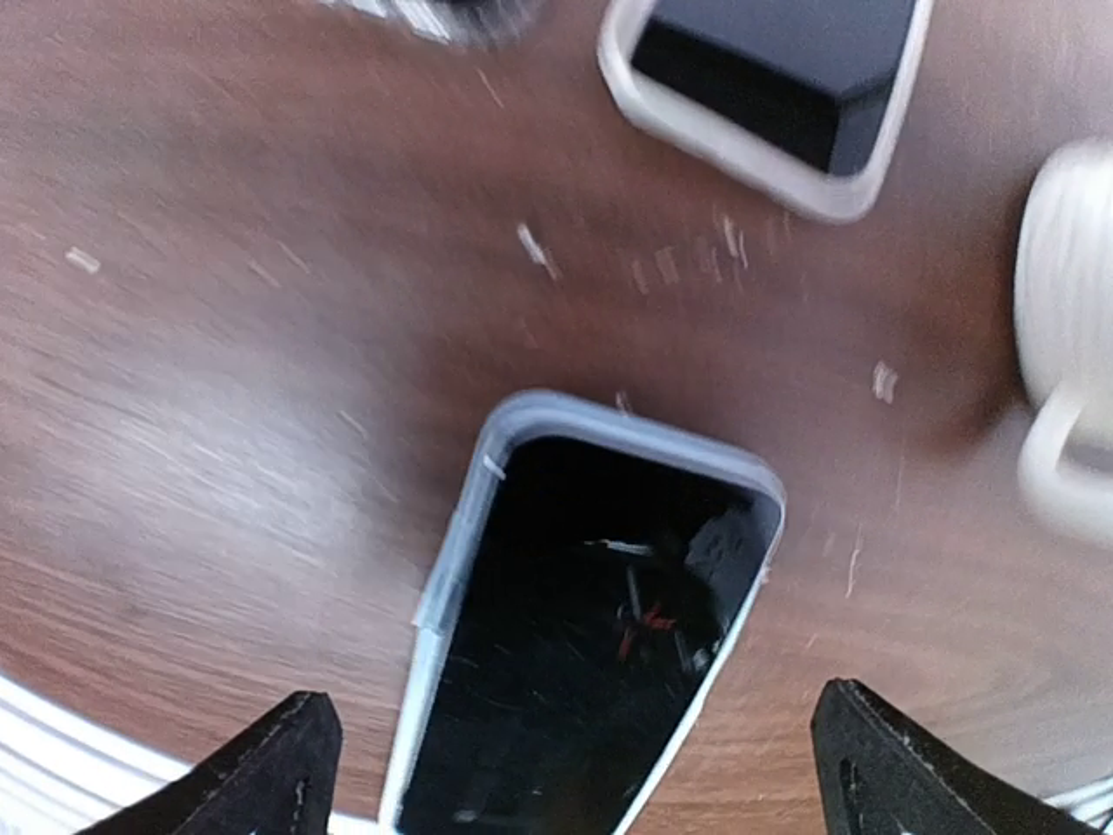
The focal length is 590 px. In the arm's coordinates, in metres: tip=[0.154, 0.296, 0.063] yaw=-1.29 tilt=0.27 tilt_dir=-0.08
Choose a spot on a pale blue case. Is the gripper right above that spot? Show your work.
Pale blue case: at (593, 627)
Where the gripper would land: (555, 611)
Offset right in the picture ≈ 0.009 m
Offset up in the picture ≈ -0.005 m
Picture right, in the arm's axes = (cos(yaw), sin(yaw)) = (cos(-1.29), sin(-1.29)) = (0.277, -0.961)
Picture up, in the arm's axes = (-sin(yaw), cos(yaw)) = (0.961, 0.277)
Move = offset right × picture right + offset up × picture up = 0.009 × (0.277, -0.961) + (-0.005) × (0.961, 0.277) = (-0.002, -0.010) m
Target = tip + move = (0.154, 0.296) + (-0.002, -0.010) = (0.152, 0.286) m
Distance to move = √((-0.002)² + (-0.010)²) = 0.010 m
Lined up (within 0.02 m)? 0.010 < 0.02, so yes
